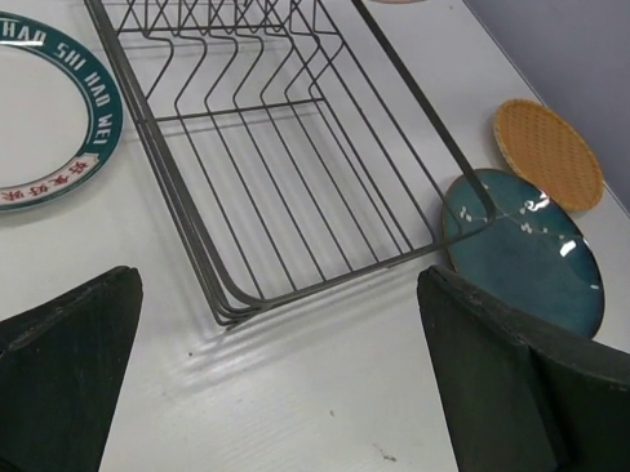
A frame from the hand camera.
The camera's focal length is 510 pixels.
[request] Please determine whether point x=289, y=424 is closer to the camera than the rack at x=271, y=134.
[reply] yes
